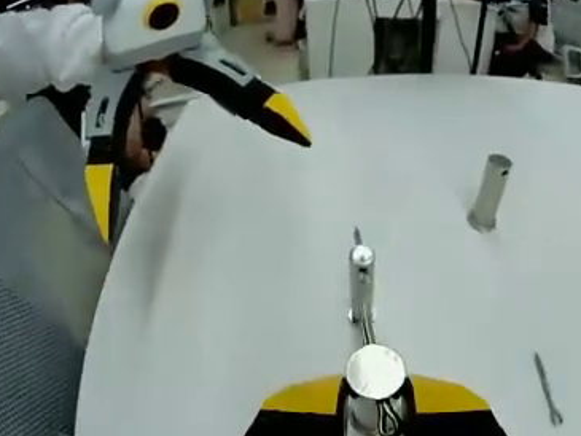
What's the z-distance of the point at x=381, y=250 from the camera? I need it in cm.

25.1 centimetres

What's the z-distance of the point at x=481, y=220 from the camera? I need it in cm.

24.6 centimetres

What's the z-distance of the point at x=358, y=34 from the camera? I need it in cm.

178.9 centimetres

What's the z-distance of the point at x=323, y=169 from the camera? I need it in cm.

34.1 centimetres

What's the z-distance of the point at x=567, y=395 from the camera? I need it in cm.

13.5 centimetres

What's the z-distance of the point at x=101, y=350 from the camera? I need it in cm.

21.7 centimetres

